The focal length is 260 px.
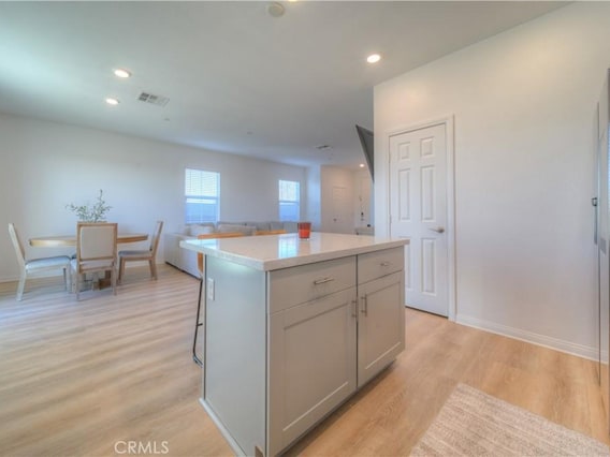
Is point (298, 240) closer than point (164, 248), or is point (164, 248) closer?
point (298, 240)

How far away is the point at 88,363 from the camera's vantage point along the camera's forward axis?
5.73 feet

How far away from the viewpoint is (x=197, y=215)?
606 cm

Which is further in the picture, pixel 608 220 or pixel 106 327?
pixel 106 327

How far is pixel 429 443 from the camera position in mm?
1229

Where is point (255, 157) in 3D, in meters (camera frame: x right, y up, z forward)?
(-1.39, 1.94, 6.97)

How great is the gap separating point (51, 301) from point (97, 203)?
2.28 meters

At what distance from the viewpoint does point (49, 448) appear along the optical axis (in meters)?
1.09

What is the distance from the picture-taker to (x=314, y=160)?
7435 mm

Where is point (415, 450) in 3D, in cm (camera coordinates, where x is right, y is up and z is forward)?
(48, -99, 119)

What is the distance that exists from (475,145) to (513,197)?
0.58 meters

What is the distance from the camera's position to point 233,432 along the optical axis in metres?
1.17

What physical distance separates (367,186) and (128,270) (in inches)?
288

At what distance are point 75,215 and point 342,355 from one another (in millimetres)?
5345

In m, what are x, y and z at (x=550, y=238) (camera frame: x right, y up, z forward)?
(1.92, -0.08, 2.17)

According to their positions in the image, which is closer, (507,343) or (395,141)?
(507,343)

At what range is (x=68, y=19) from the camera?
197 centimetres

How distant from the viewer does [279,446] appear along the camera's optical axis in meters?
1.04

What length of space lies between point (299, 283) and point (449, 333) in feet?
6.41

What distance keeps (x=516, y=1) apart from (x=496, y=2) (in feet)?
0.48

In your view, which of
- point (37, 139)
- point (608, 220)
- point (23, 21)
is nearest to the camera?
point (608, 220)

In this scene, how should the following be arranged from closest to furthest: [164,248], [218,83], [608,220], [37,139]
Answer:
[608,220] < [218,83] < [37,139] < [164,248]

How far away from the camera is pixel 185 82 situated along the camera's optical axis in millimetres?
2965
